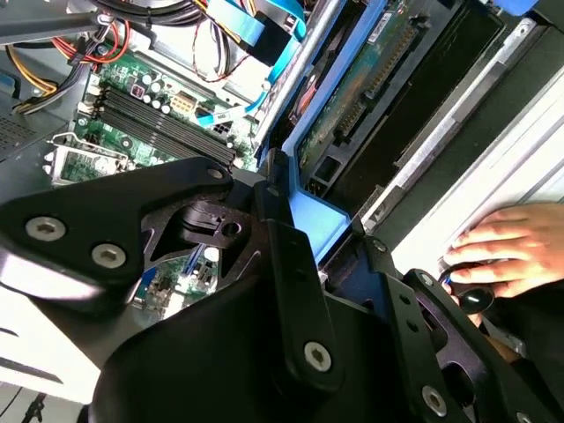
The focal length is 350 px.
the spot at (432, 132) observed depth: 18.3 centimetres
the spot at (245, 67) observed depth: 31.2 centimetres
the spot at (119, 329) observed depth: 6.7 centimetres
the spot at (535, 236) observed depth: 36.4 centimetres
